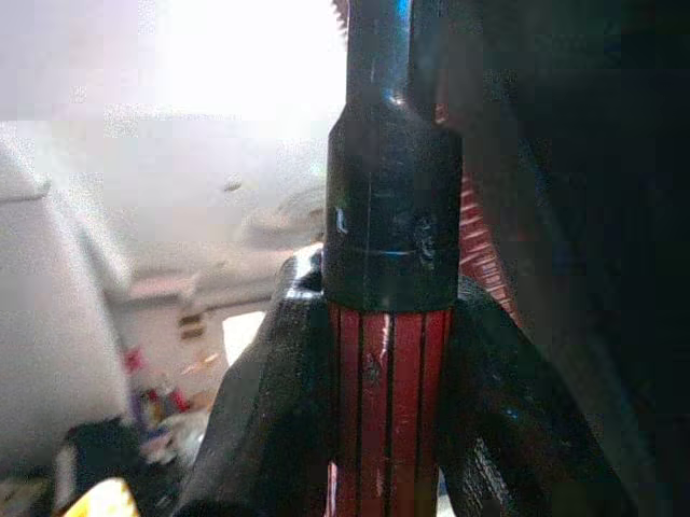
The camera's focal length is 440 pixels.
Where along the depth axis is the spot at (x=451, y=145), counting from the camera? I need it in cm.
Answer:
6.7
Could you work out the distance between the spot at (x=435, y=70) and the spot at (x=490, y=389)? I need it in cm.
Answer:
4.8
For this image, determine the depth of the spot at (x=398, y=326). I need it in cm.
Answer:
6.7
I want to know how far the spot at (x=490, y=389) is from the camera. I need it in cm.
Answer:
6.1
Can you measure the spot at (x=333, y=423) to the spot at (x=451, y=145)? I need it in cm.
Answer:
4.9
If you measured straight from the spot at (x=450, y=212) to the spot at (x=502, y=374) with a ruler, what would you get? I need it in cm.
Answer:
2.5
